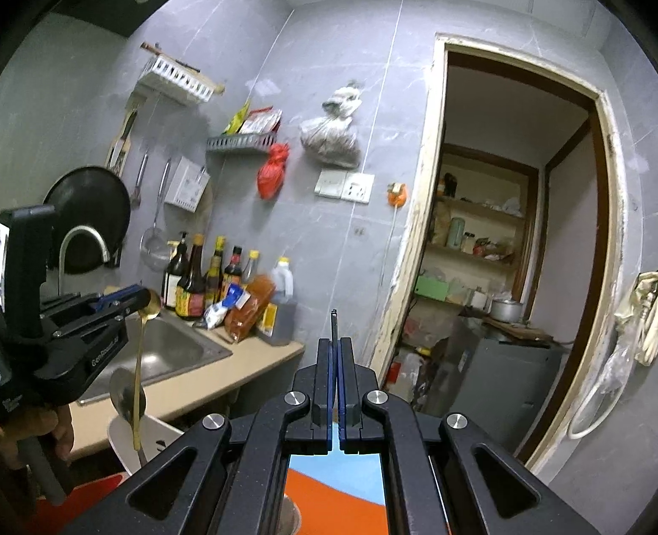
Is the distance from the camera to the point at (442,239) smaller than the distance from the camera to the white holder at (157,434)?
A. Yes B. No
B

